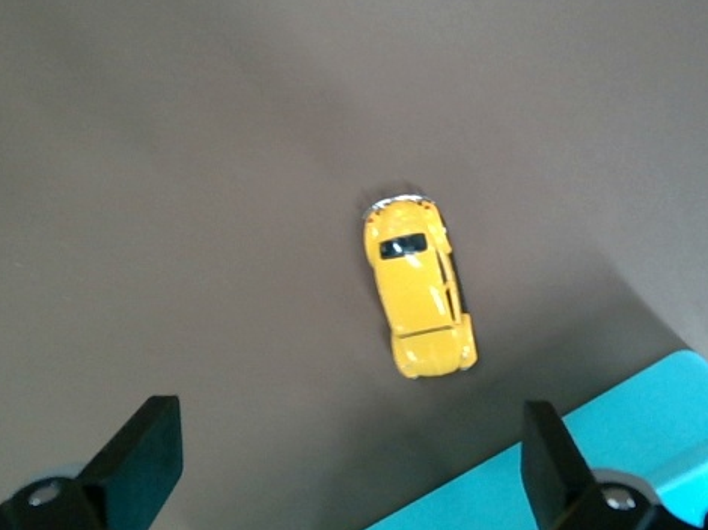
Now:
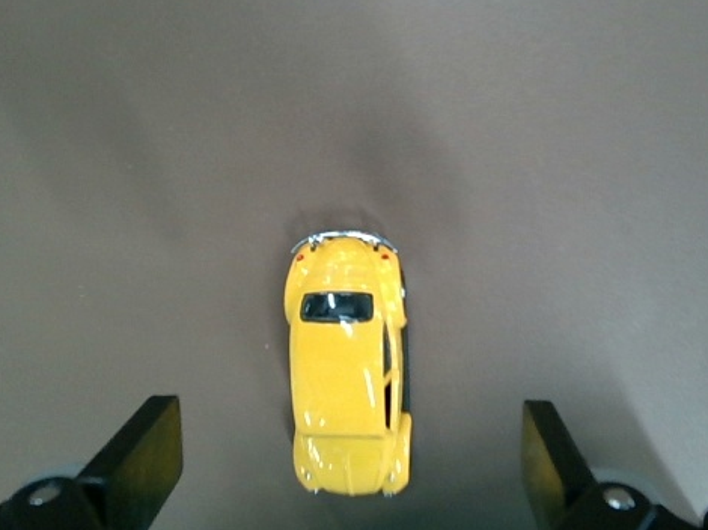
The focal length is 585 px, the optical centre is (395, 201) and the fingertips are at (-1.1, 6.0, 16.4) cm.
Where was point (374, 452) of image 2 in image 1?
[448, 341]
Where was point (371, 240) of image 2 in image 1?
[415, 198]
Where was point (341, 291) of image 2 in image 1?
[402, 235]
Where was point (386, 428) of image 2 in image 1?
[453, 321]
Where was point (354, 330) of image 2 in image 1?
[416, 259]
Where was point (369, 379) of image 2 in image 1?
[435, 293]
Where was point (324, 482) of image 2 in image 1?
[420, 370]
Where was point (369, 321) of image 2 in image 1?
[426, 251]
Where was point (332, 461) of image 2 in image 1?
[422, 356]
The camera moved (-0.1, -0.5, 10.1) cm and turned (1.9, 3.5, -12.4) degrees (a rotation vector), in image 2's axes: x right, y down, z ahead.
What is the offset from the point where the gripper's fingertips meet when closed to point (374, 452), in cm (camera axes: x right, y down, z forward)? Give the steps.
Same point in image 1: (448, 341)
Lens distortion: small
Without the rotation = (448, 341) rotated by (-1.9, -3.5, 12.4) degrees = (379, 366)
Disparity in y = 366 - 452 = -86 px
Pixels from centre = 366 - 201 = 165 px
Depth = (focal length × move down - pixels from centre × move ahead) / disparity = (585 × (-0.5) - 165 × 10.1) / (-86) = (-292.5 - 1666.5) / (-86) = -1959 / (-86) = 22.8 cm
Right of the camera = (x - centre x) × depth / focal length = (374 - 395) × 22.8 / 585 = -0.8 cm
Down from the camera = (y - centre y) × depth / focal length = (452 - 201) × 22.8 / 585 = 9.8 cm
Offset = (right, down, depth) - fingertips = (-0.8, 9.8, 22.8) - (-1.1, 6.0, 16.4) = (0.3, 3.8, 6.4) cm
Is that point where the fingertips would close? no
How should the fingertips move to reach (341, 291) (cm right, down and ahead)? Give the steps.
Same point in image 1: (402, 235)
Lens distortion: small
Without the rotation = (402, 235) rotated by (-1.9, -3.5, 12.4) degrees = (357, 251)
Disparity in y = 251 - 291 = -40 px
Pixels from centre = 251 - 201 = 50 px
Depth = (focal length × move down - pixels from centre × move ahead) / disparity = (585 × (-0.5) - 50 × 10.1) / (-40) = (-292.5 - 505) / (-40) = -797.5 / (-40) = 19.9 cm
Right of the camera = (x - centre x) × depth / focal length = (341 - 395) × 19.9 / 585 = -1.8 cm
Down from the camera = (y - centre y) × depth / focal length = (291 - 201) × 19.9 / 585 = 3.1 cm
Offset = (right, down, depth) - fingertips = (-1.8, 3.1, 19.9) - (-1.1, 6.0, 16.4) = (-0.7, -2.9, 3.5) cm
Is that point where the fingertips would close? no
